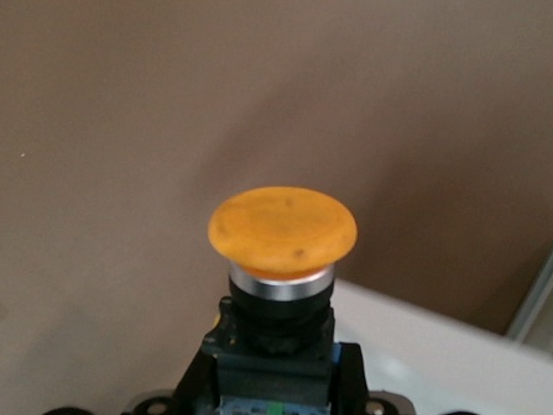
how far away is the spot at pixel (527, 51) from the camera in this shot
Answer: The depth is 14.6 in.
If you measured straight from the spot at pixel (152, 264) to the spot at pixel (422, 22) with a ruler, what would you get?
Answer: Estimated: 14.6 in.
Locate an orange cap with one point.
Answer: (281, 230)
